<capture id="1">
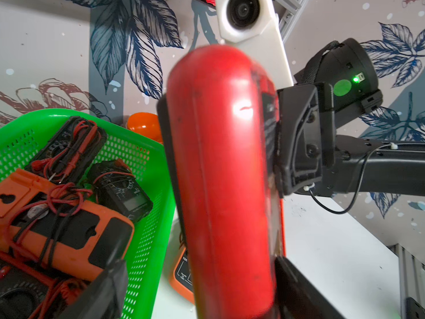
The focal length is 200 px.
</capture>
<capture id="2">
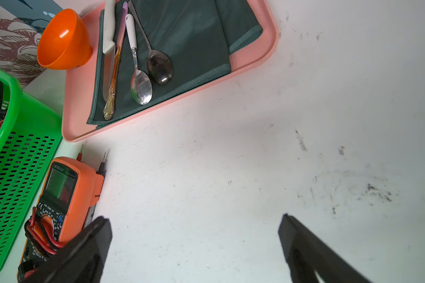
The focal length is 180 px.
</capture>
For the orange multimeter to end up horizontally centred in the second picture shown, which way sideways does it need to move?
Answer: right
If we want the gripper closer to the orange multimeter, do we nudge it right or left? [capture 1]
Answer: left
